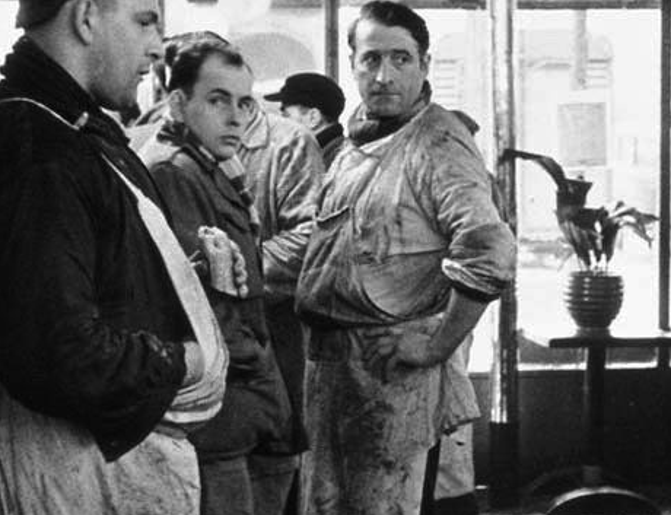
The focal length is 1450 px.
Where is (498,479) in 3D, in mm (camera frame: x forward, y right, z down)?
(6638, 748, 1020)

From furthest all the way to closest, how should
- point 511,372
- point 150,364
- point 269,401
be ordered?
point 511,372, point 269,401, point 150,364

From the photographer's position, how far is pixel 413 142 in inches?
134

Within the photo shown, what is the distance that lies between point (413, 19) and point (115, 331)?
1573 mm

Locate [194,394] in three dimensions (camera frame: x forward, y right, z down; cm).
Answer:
(232, -22, 22)

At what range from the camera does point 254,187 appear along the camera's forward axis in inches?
158

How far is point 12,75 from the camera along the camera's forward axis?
227 cm

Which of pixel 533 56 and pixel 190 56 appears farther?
pixel 533 56

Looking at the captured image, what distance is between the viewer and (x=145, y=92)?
5748 millimetres

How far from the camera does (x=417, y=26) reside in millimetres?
3497

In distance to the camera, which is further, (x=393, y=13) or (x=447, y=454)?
(x=447, y=454)

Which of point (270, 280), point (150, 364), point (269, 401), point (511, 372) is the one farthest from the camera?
point (511, 372)

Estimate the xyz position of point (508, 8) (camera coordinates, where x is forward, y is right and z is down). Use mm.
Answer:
(6779, 809, -1167)

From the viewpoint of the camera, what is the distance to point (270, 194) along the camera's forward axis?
4.02m

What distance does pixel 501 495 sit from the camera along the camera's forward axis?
6.63 m

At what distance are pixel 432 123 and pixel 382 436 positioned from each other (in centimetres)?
75

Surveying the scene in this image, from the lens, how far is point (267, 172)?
13.2 ft

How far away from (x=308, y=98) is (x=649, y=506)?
94.7 inches

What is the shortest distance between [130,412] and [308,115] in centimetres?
333

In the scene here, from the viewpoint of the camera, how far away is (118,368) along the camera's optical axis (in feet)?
7.00

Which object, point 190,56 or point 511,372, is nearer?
point 190,56

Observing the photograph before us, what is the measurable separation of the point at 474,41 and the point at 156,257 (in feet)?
17.5

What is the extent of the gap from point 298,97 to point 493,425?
199 centimetres
